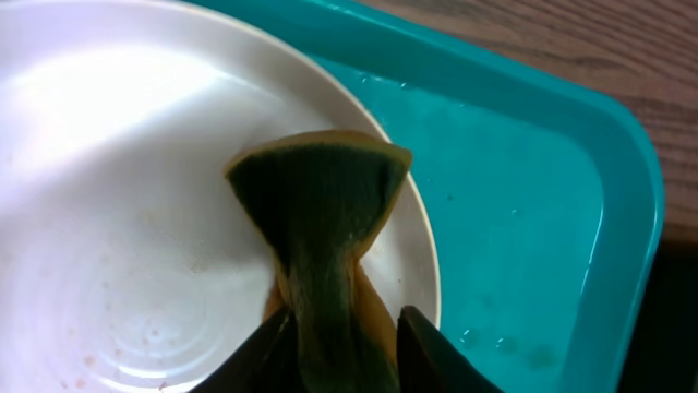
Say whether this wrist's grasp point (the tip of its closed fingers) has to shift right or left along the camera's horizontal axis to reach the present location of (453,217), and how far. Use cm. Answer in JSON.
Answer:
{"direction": "right", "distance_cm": 4.3}

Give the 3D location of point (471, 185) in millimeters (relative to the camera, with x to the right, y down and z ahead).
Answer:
(50, -4, 141)

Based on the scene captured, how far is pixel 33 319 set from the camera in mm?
113

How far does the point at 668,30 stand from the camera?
157mm

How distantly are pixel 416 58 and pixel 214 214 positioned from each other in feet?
0.29

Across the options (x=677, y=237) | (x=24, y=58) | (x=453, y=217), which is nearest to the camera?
(x=24, y=58)

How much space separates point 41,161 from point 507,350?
187 mm

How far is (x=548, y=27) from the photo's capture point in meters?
0.14

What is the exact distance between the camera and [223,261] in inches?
4.85

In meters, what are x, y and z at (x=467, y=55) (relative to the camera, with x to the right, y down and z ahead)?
(0.044, -0.050, 0.126)

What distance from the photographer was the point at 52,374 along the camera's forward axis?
116mm

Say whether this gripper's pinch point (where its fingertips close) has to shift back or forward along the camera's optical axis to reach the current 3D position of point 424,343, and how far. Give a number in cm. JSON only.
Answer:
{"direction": "back", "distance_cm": 2.4}

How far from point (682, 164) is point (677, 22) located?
2.53 inches

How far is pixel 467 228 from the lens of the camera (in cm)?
14.2

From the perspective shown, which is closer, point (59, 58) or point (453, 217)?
point (59, 58)

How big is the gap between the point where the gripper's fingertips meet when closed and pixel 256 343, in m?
0.03

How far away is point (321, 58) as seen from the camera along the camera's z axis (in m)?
0.12

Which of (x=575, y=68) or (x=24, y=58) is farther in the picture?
(x=575, y=68)

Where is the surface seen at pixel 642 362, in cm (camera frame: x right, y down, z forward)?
(13.6, 7.7, 16.0)

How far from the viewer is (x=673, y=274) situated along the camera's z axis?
161 millimetres

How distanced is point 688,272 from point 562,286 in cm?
6.3

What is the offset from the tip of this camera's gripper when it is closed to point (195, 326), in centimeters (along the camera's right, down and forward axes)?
(-5.2, 1.1, 2.8)

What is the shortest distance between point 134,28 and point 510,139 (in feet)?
0.45

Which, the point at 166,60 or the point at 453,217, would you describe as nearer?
the point at 166,60

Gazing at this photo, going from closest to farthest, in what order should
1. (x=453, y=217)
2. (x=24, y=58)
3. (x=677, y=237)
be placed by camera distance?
(x=24, y=58) < (x=453, y=217) < (x=677, y=237)

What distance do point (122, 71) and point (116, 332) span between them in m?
0.09

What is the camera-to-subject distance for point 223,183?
0.12 metres
